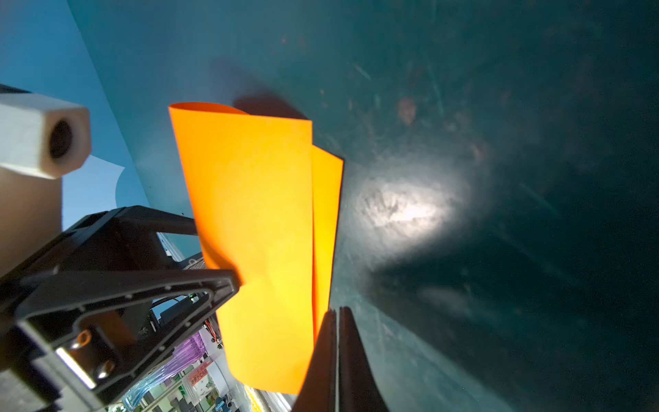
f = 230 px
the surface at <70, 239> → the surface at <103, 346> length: 6.3 cm
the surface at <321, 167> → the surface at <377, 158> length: 2.7 cm
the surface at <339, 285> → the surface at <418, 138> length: 7.7 cm
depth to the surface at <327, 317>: 8.5 cm
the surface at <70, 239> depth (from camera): 13.2 cm
